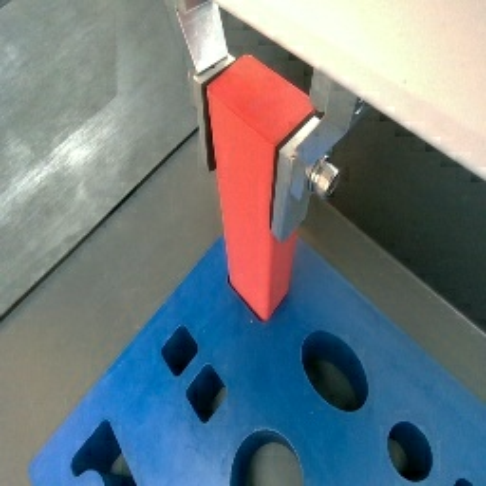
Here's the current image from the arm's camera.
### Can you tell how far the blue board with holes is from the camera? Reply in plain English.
In camera coordinates, the blue board with holes has a depth of 232 millimetres.

